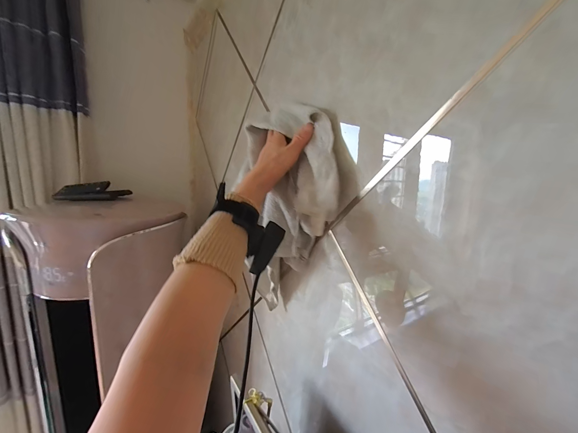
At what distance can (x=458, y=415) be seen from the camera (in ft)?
0.814

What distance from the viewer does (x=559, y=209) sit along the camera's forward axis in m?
0.185

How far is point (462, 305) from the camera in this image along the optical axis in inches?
9.47

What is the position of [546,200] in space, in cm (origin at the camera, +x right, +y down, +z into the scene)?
(19.3, -1.2, 19.1)

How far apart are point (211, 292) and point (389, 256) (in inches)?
8.13

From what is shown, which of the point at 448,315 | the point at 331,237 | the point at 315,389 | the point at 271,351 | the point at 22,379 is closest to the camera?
the point at 448,315

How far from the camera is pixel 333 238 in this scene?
0.379m

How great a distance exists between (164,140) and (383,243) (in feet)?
5.555

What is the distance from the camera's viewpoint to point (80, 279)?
56.2 centimetres

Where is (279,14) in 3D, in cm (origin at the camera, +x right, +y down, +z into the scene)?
(-1.8, -37.1, 46.5)

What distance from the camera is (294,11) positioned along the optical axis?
1.402 feet

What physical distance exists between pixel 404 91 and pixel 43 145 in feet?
3.316

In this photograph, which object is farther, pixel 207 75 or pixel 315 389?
pixel 207 75

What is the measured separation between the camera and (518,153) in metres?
0.202

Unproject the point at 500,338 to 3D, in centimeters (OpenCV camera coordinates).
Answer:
(18.1, 10.4, 21.7)

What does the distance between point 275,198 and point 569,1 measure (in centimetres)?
34.2

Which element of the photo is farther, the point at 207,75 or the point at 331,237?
the point at 207,75

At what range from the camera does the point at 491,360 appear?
0.222m

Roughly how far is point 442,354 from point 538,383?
2.79 inches

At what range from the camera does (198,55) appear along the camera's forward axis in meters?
0.889

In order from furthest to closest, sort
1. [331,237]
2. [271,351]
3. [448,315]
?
[271,351]
[331,237]
[448,315]

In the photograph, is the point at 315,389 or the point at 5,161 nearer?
the point at 315,389

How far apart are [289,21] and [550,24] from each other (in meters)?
0.379
